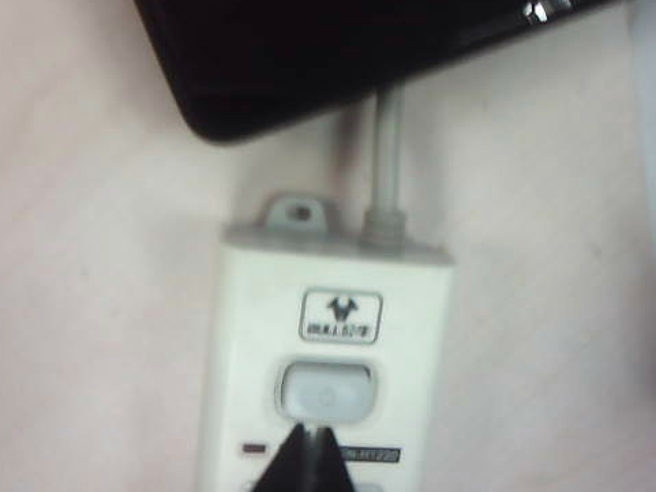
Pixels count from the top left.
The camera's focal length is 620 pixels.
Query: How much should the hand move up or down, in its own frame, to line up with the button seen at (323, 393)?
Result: Move the gripper 3 cm down.
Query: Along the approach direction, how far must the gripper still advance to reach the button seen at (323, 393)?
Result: Around 4 cm to go.
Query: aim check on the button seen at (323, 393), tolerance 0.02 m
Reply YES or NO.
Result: NO
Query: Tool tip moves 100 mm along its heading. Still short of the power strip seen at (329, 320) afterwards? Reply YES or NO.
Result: NO
